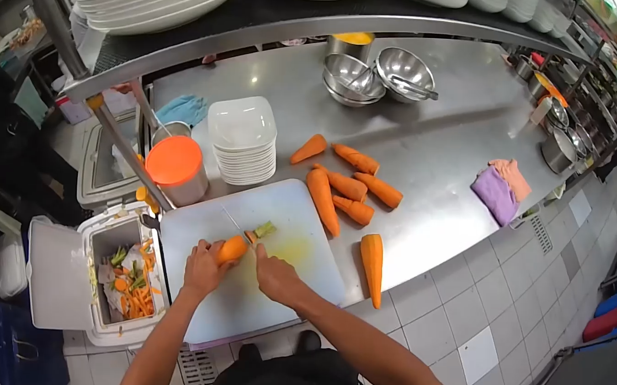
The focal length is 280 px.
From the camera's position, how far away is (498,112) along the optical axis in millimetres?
1126

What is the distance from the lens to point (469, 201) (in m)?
0.810

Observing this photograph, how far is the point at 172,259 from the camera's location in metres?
0.602

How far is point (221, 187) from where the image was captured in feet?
2.518

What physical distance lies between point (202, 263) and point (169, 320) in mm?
161

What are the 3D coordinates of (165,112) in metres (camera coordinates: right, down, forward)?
(-0.476, -0.278, 0.836)

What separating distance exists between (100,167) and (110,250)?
37.3 centimetres

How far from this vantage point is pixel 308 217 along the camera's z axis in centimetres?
70.3

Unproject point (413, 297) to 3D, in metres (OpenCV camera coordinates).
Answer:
(0.621, 0.585, 1.453)

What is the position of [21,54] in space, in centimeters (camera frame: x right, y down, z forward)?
(-222.5, -118.1, 112.3)

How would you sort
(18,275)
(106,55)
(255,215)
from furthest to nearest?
1. (18,275)
2. (255,215)
3. (106,55)

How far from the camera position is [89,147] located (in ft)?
3.120

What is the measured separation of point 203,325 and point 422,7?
81.0 centimetres

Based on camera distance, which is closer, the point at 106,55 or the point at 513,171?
the point at 106,55

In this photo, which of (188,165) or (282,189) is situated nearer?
(188,165)

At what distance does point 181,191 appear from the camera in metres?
0.665

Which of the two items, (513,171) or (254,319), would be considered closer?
(254,319)

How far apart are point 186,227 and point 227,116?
0.285 meters

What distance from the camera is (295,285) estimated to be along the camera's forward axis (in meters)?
0.467

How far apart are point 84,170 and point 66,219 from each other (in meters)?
1.000

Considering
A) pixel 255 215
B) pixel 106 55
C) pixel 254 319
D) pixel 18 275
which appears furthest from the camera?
pixel 18 275

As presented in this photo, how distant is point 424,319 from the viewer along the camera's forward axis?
4.632 feet

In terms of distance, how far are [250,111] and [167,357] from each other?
527mm
